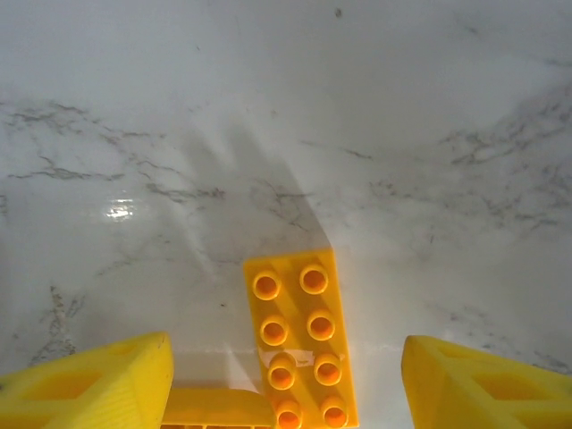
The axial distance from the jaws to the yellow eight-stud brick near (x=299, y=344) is 2.0 cm.
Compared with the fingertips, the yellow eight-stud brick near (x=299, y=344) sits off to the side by 0.4 cm right.
